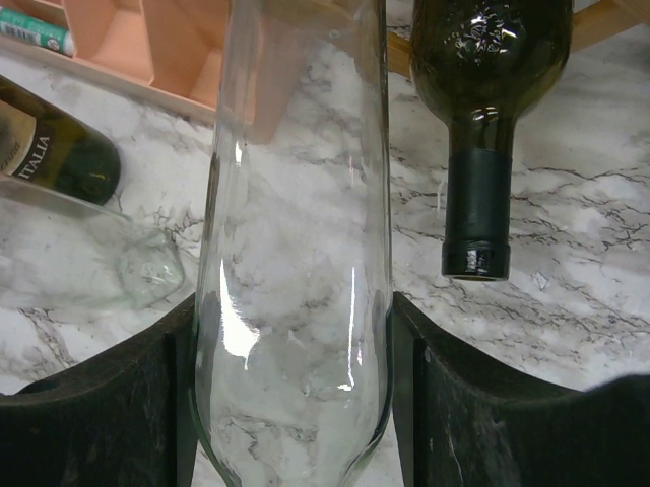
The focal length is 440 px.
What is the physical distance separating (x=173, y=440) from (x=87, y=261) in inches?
8.43

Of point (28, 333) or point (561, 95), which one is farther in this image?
point (28, 333)

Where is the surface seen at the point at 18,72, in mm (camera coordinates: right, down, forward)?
(-290, -162, 407)

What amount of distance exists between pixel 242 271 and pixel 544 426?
0.304 ft

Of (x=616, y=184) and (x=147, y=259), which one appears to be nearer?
(x=616, y=184)

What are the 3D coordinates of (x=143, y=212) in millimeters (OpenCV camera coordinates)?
(-144, -25, 346)

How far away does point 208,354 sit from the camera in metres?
0.119

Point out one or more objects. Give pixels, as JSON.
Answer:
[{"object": "clear glass wine bottle", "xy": [300, 202]}]

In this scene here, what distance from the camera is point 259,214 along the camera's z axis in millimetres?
130

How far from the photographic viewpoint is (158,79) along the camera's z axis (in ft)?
1.036

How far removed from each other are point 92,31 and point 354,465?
0.368 m

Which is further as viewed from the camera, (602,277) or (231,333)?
(602,277)

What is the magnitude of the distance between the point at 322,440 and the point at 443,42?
6.99 inches

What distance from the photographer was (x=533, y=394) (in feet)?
0.210

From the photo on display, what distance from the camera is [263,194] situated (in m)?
0.132

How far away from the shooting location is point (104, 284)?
0.972ft

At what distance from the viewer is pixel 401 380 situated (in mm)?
109

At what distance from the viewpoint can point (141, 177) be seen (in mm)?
351
